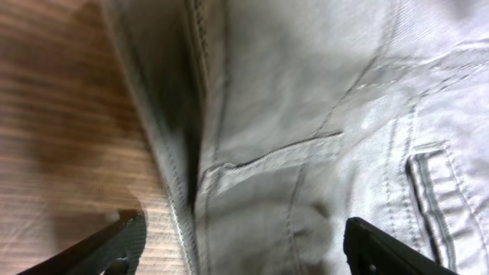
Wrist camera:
Side offset from my fingertips to the grey cloth @ x=338, y=92?
A) left by 4.2 centimetres
B) right by 4.2 centimetres
B
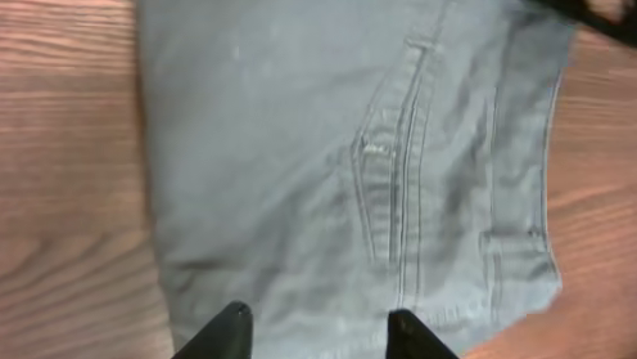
Side offset from my fingertips to the grey cloth @ x=353, y=61?
right by 2.0 centimetres
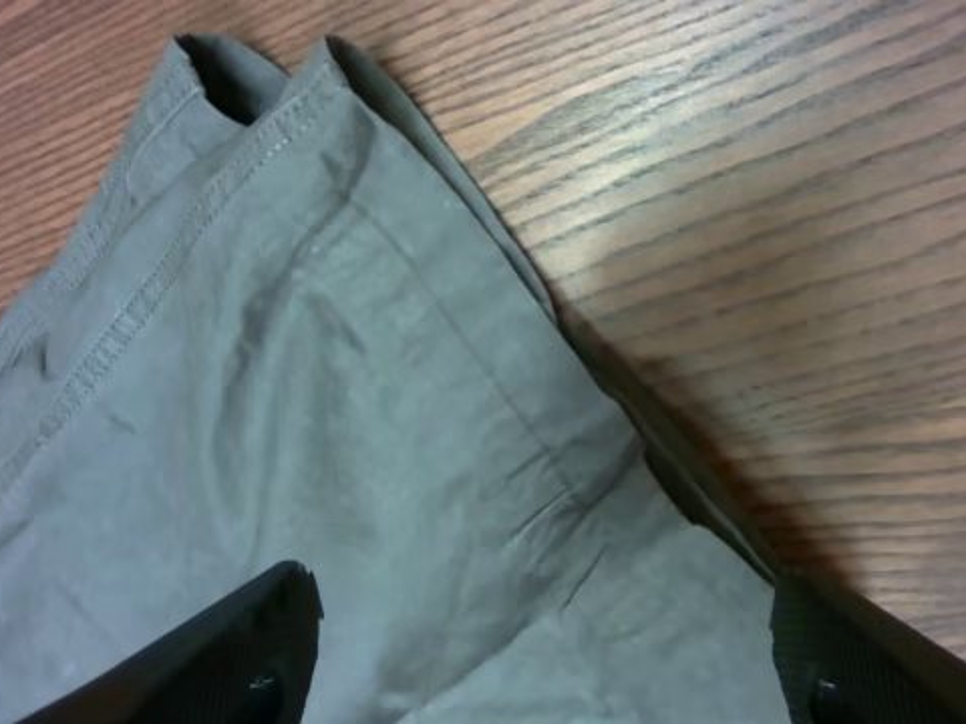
Side offset from my fingertips to the grey cloth @ x=278, y=381?
A) left by 10.3 centimetres
B) right by 10.3 centimetres
A
